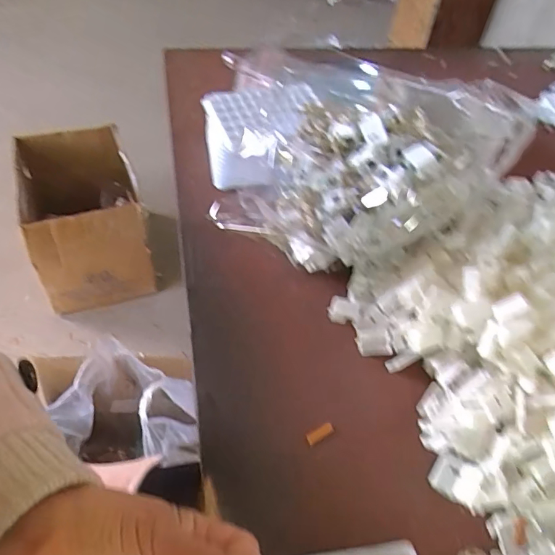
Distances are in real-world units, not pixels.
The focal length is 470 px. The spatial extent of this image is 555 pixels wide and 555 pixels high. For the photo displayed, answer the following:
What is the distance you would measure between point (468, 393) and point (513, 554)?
108mm

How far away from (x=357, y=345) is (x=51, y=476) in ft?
0.813

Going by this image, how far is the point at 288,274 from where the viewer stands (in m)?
0.451

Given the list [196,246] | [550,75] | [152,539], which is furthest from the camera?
[550,75]

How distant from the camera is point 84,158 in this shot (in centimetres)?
132.2

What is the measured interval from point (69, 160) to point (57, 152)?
4.0 centimetres

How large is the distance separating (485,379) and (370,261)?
135mm

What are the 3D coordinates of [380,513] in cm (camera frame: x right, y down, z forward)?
(7.2, 16.5, 33.2)

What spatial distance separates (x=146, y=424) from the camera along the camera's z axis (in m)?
0.610

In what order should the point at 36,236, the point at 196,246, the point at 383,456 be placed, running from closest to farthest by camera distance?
the point at 383,456 < the point at 196,246 < the point at 36,236

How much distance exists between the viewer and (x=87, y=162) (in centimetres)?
132.3

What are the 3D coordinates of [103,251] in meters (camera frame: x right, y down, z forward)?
(-0.420, -0.062, 1.147)

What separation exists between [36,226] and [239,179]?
750mm

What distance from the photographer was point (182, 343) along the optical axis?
1281mm

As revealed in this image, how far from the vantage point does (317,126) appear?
463 millimetres

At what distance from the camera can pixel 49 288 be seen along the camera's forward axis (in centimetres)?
108.6

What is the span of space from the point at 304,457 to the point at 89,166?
3.972ft

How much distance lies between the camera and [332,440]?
1.164 ft

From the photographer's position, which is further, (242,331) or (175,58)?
(175,58)

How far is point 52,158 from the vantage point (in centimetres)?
133.4

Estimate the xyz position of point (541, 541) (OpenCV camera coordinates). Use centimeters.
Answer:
(17.2, 17.2, 30.8)

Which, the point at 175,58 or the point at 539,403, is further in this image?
the point at 175,58

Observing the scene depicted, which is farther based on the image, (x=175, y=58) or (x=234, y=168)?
(x=175, y=58)
